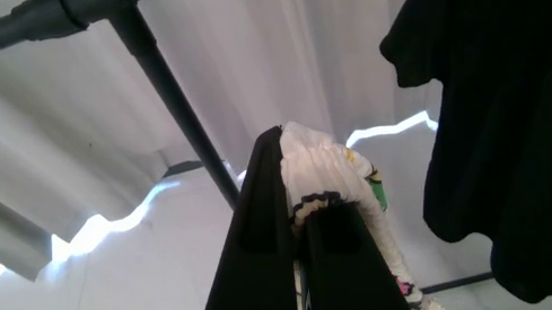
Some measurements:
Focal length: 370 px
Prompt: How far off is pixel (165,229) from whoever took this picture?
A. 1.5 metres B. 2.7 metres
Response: A.

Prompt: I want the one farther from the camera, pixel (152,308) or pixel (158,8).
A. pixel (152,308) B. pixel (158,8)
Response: A.

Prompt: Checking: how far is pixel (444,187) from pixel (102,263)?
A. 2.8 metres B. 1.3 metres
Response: B.

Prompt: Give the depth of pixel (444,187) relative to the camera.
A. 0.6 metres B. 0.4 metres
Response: A.

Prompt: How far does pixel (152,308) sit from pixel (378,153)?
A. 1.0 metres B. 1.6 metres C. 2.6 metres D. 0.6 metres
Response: A.

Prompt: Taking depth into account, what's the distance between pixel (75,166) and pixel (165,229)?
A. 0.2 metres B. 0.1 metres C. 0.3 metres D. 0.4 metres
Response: D.

